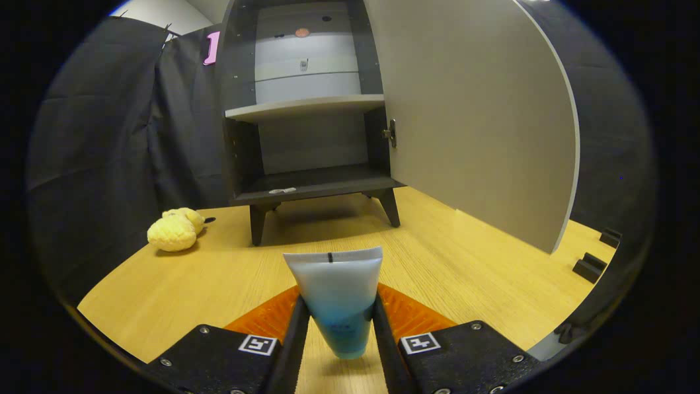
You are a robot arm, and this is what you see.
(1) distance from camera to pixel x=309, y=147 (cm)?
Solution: about 62.9 cm
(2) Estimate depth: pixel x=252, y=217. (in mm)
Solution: about 433 mm
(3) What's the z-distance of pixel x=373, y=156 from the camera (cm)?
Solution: about 58.8 cm
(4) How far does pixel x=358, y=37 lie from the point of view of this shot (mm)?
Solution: about 488 mm
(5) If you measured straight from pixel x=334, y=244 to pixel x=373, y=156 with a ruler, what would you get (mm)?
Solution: about 299 mm
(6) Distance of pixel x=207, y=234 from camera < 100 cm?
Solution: yes
